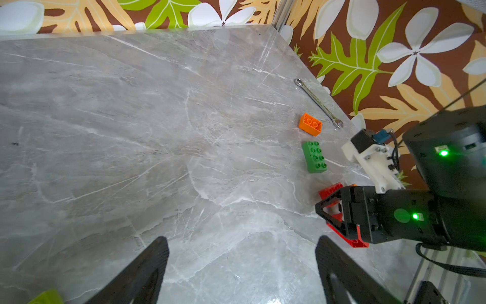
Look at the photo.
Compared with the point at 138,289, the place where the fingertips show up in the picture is higher.
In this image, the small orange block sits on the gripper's right.
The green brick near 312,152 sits 0.315 m from the gripper's fingertips.
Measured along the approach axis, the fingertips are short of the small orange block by 0.322 m.
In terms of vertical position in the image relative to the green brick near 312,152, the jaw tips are further down.
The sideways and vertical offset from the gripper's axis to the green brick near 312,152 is 0.153 m to the right and 0.082 m down.
